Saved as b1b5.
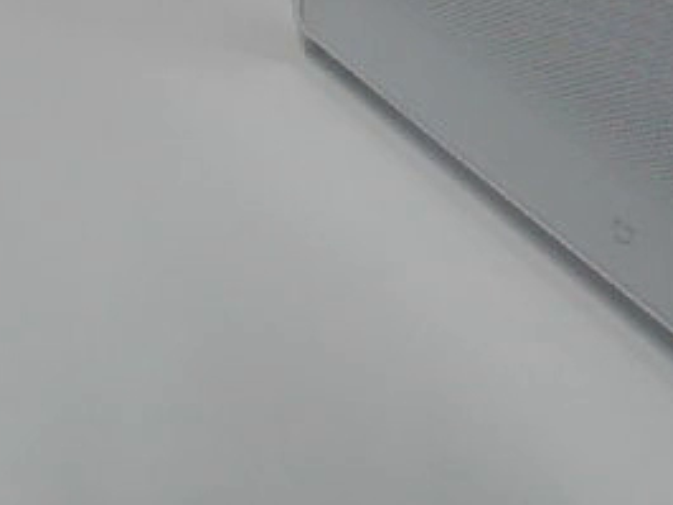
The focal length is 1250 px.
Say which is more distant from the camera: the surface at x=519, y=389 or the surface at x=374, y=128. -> In terms of distance to the camera, between the surface at x=519, y=389 and the surface at x=374, y=128 the larger belongs to the surface at x=374, y=128.
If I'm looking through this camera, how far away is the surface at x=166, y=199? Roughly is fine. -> The surface at x=166, y=199 appears at a camera distance of 50 cm.
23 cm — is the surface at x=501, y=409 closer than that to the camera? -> no
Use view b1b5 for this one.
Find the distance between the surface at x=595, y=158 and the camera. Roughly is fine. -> The surface at x=595, y=158 is at a depth of 45 cm.
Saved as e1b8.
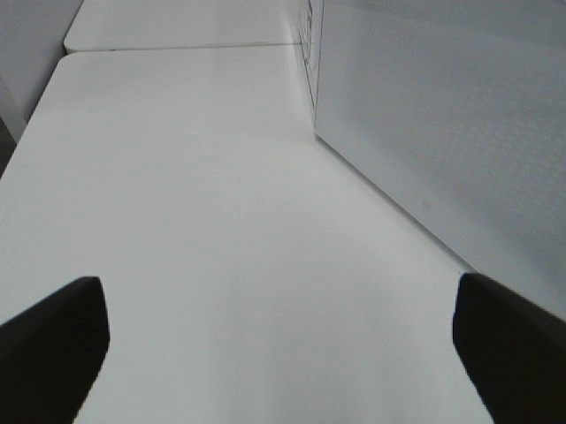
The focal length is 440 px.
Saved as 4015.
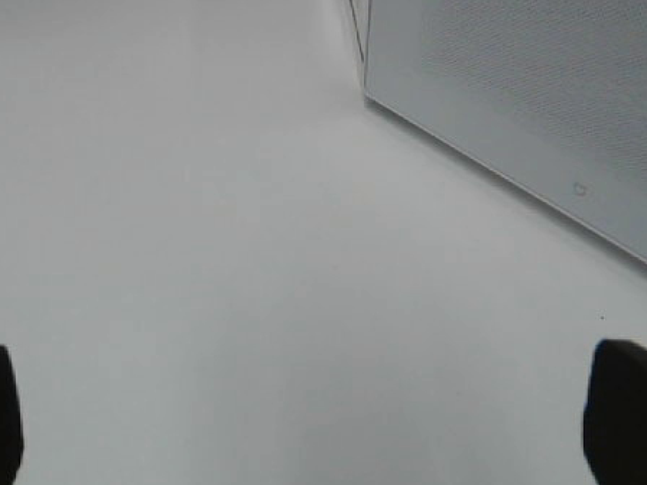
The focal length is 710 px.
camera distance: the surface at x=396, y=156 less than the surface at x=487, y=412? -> no
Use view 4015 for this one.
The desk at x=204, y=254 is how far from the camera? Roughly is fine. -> The distance between the camera and the desk at x=204, y=254 comes out to 45 cm.
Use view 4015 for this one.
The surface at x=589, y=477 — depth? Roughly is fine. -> The camera sees the surface at x=589, y=477 at a depth of 36 cm.
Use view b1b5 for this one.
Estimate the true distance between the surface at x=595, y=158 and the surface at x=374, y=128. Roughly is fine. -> From the surface at x=595, y=158 to the surface at x=374, y=128 it is 11 cm.
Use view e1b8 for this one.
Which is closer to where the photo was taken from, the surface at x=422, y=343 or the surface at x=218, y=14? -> The nearer to the camera, of the surface at x=422, y=343 and the surface at x=218, y=14, is the surface at x=422, y=343.
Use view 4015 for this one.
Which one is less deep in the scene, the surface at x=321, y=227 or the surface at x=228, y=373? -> Of the surface at x=321, y=227 and the surface at x=228, y=373, the camera is closer to the surface at x=228, y=373.
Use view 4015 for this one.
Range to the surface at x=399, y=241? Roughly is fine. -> The photo places the surface at x=399, y=241 at a depth of 46 cm.
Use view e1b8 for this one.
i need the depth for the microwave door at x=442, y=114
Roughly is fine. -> The camera sees the microwave door at x=442, y=114 at a depth of 37 cm.
